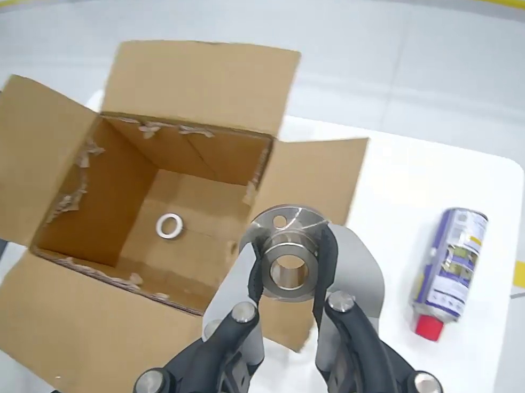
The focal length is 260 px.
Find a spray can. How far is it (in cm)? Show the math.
Position in the image: (447, 273)
Edge pixels: (427, 338), (467, 209)
Span in the image = √((467 - 427)² + (338 - 209)²) = 135 px
True span ≈ 19.6 cm
Depth = focal length × true span / span in the image = 260 × 19.6 / 135 = 37.7 cm
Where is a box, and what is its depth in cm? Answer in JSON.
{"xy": [103, 300], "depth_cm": 29.3}
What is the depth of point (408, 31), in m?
1.429
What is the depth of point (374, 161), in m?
0.486
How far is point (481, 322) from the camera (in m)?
0.382
